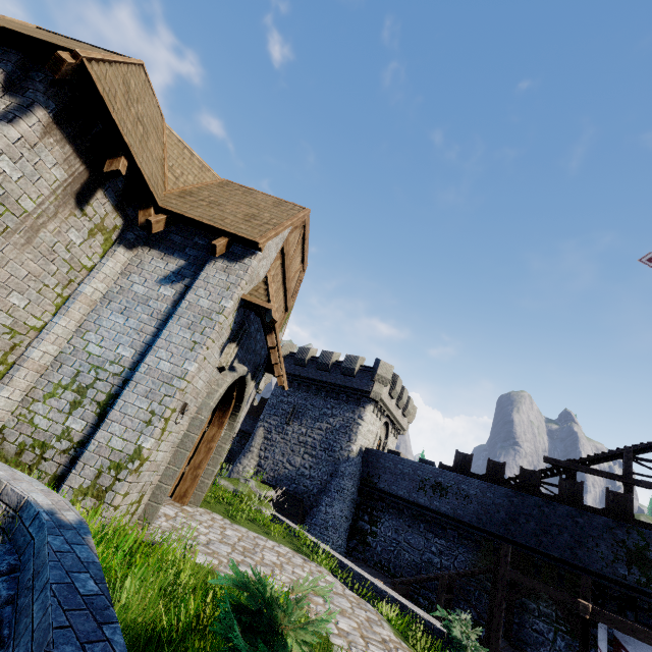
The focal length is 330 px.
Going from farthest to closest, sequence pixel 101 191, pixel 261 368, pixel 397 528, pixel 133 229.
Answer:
1. pixel 397 528
2. pixel 261 368
3. pixel 133 229
4. pixel 101 191

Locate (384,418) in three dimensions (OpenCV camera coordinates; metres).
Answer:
(5.24, 8.24, 29.14)

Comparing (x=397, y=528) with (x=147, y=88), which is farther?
(x=397, y=528)

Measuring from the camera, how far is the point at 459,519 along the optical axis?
20.0 m

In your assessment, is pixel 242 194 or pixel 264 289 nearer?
pixel 264 289

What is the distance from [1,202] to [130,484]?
15.9ft

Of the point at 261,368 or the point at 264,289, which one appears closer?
the point at 264,289

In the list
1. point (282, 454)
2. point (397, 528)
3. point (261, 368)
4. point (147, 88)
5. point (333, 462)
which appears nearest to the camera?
point (147, 88)

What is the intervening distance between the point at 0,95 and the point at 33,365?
4392mm

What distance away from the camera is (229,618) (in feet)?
7.47

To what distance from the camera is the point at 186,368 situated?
247 inches

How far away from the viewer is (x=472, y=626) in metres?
17.6

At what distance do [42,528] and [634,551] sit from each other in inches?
912

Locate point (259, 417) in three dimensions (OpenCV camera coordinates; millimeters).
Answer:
(-6729, 9195, 32875)

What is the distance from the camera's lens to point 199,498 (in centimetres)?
956

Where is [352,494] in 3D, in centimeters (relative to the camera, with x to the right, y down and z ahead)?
(195, 1215, 2350)

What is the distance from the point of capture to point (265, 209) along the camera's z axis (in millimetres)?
9219

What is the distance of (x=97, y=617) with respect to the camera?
2.28 meters

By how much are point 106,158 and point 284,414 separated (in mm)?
25114

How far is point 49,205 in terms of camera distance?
5602mm

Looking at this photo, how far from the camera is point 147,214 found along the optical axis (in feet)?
23.6

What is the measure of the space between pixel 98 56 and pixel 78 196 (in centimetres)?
228

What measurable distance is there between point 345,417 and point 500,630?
581 inches
